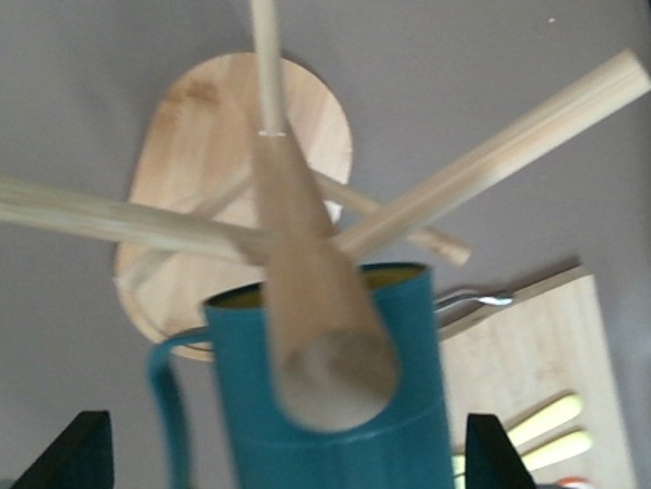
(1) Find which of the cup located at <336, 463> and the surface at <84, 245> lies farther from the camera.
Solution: The surface at <84, 245>
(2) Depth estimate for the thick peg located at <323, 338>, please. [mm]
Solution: 112 mm
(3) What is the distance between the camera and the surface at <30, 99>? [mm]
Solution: 361 mm
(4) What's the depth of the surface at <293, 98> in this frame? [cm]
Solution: 37.4 cm
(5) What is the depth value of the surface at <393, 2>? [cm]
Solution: 37.0 cm
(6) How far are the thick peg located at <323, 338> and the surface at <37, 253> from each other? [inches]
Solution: 13.6 in
